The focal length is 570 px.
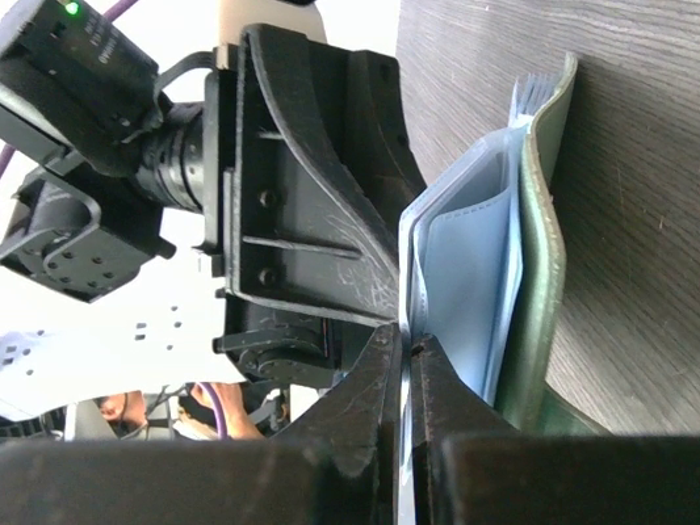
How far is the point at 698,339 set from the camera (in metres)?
0.150

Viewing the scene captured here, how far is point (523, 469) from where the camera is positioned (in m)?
0.032

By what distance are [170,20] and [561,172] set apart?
506 millimetres

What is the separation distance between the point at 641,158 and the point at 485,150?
7.6 centimetres

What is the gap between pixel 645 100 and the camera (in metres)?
0.175

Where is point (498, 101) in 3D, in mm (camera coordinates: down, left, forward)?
(-89, -82, 306)

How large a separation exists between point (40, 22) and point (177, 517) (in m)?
0.249

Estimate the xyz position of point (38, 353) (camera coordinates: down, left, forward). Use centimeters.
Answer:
(6.8, 22.8, 44.6)

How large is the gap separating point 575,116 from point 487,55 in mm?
118

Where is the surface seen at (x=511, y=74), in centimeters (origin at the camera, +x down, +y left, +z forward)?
(-9.8, -8.4, 28.9)

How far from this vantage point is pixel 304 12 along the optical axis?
23.7 centimetres

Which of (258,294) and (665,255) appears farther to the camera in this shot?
(258,294)

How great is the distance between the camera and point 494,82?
1.026ft

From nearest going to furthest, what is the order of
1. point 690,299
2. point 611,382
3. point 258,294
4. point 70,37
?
point 690,299 → point 611,382 → point 258,294 → point 70,37

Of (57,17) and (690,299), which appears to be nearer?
(690,299)

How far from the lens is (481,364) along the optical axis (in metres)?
0.135

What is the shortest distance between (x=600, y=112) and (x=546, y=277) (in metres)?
0.116

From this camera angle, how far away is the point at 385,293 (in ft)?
0.623

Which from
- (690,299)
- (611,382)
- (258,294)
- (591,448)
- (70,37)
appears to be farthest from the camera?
(70,37)

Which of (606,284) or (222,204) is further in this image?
(222,204)

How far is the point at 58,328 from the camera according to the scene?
1.486 feet

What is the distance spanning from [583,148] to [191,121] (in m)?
0.169

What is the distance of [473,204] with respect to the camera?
0.426 feet
